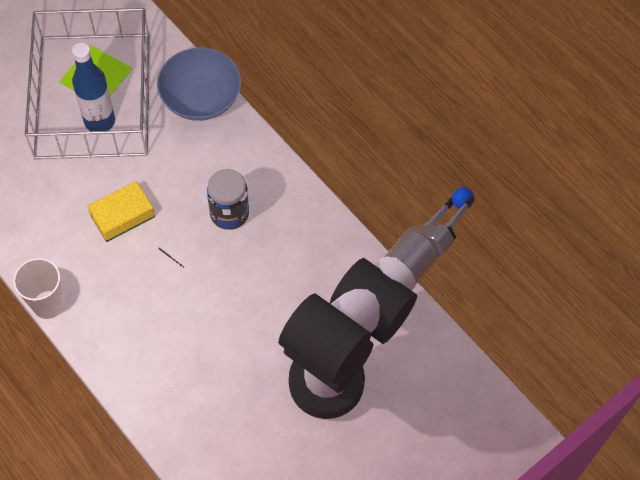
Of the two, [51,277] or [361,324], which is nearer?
[361,324]

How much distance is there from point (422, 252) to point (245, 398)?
394mm

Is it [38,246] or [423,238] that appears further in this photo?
[38,246]

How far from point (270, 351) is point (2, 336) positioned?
1171mm

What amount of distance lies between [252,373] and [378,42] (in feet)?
5.253

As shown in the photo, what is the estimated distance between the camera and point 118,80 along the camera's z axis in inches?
94.87

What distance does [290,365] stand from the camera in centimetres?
215.9

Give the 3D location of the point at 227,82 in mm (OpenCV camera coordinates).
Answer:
(-178, -303, 2394)

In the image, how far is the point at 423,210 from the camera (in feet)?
10.760

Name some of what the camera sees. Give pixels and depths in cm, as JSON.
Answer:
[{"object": "bottle", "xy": [91, 91], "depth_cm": 223.3}, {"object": "sponge", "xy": [121, 211], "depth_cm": 224.2}]

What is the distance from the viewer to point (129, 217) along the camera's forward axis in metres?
2.237

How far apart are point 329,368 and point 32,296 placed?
23.98 inches

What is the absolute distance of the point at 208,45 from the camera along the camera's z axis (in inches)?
137.82

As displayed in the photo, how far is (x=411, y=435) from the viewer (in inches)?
82.93

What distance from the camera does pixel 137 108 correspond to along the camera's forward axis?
7.826 ft

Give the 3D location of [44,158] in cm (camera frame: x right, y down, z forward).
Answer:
(-51.6, -15.3, 232.7)

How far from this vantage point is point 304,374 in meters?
2.099

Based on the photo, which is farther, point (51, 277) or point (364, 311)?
point (51, 277)
